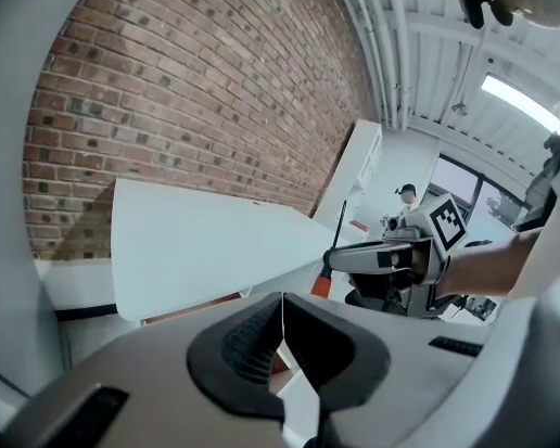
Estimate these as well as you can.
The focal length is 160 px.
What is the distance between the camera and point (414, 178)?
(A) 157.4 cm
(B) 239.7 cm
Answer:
(B) 239.7 cm
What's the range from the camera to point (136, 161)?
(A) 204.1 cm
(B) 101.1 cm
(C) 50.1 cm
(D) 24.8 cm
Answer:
(C) 50.1 cm
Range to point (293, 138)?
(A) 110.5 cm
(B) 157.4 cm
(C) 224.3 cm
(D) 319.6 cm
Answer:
(A) 110.5 cm
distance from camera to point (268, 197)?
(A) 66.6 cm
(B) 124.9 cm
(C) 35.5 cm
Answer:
(B) 124.9 cm
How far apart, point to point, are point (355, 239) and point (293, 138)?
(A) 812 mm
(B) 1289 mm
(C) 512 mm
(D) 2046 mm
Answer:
(B) 1289 mm
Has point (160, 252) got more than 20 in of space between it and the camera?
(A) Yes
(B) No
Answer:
(B) No
